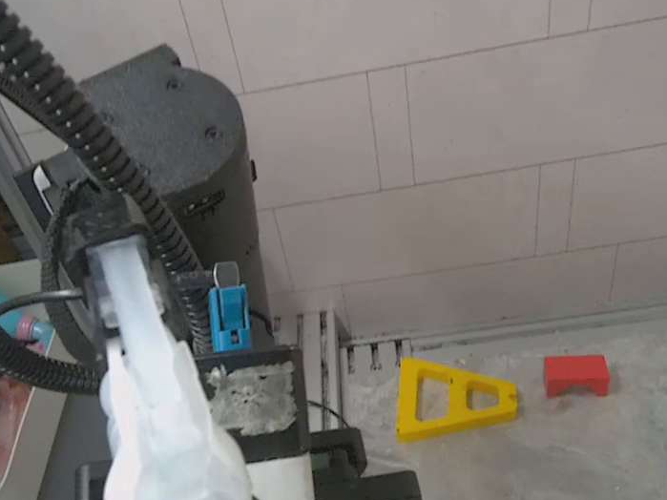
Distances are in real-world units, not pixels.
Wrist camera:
The distance from pixel (656, 311) to pixel (594, 168) is 18.1 cm.
Relative to the camera, pixel (594, 168) sits at a depth of 69.5 cm.
Along the camera's viewing axis, pixel (354, 103) is 64.8 cm out.
The vector from pixel (301, 135) to pixel (122, 269) has a length of 56.5 cm.
Between pixel (656, 311) and pixel (70, 10), the object deeper in the scene is pixel (656, 311).
Of pixel (122, 269) and pixel (301, 135), the camera is farther from pixel (301, 135).
Measured in 3D, the distance from pixel (70, 10) to pixel (97, 34) is 2.9 cm.
